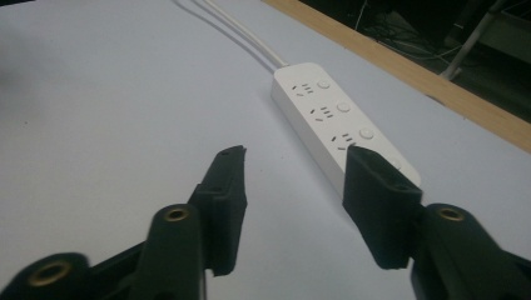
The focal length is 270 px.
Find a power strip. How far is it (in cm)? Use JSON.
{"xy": [332, 125], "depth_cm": 28.3}
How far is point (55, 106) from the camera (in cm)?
30.9
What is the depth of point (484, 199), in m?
0.280
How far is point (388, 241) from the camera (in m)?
0.077
